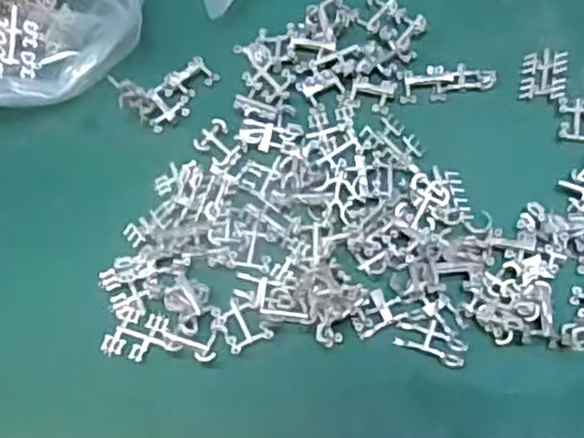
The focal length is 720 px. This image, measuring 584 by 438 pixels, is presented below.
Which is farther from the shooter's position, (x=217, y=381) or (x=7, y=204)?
(x=7, y=204)

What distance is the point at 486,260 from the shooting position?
34.3 cm

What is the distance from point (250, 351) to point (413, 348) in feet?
0.255

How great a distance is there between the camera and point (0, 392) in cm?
35.4

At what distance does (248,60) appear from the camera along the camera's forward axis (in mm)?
422

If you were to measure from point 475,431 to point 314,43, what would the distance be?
0.757ft

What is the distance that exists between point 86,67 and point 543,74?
250mm

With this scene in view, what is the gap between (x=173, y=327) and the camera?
353mm

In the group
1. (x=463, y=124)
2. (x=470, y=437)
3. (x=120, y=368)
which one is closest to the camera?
(x=470, y=437)

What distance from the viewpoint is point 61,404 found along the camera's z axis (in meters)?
0.346

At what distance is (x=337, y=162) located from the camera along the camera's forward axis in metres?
0.381

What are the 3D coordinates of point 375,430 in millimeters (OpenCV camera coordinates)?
(38, 97, 322)

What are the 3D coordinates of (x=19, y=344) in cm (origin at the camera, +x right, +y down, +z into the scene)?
(-13.4, 6.2, 36.6)

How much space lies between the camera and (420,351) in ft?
1.088

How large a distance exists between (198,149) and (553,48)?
8.07 inches

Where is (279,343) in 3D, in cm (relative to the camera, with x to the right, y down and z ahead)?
(-0.6, 6.0, 34.4)

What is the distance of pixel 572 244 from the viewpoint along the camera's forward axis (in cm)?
34.4

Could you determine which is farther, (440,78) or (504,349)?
(440,78)

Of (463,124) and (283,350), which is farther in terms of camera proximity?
(463,124)

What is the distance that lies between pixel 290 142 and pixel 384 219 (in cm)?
7.1

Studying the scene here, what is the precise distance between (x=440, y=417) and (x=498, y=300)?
0.201ft

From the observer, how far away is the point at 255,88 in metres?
0.409

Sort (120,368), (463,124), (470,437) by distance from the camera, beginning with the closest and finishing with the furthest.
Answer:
(470,437) < (120,368) < (463,124)
